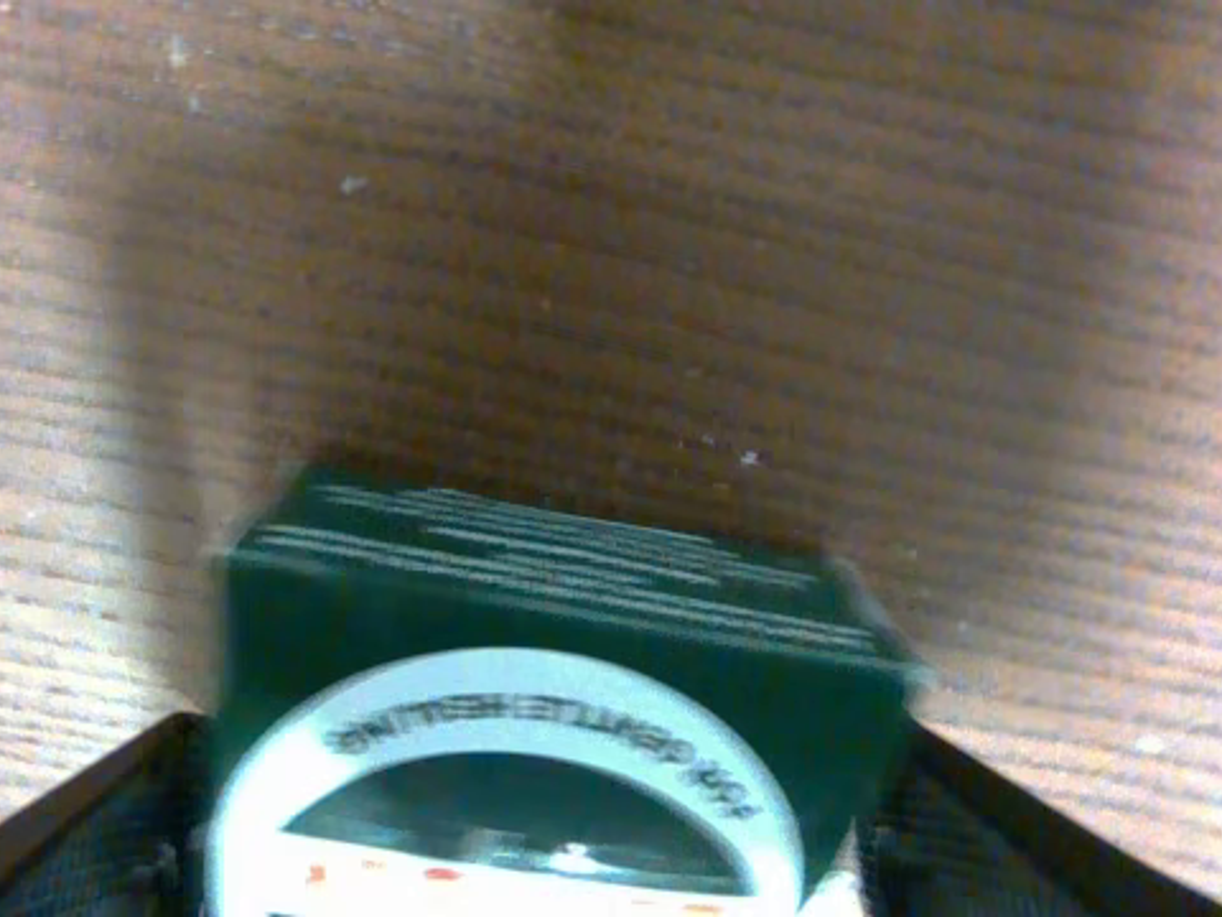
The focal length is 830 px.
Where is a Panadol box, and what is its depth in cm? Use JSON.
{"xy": [563, 711], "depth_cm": 7.1}
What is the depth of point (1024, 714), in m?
0.10
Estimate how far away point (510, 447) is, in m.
0.09
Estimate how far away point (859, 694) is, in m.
0.07
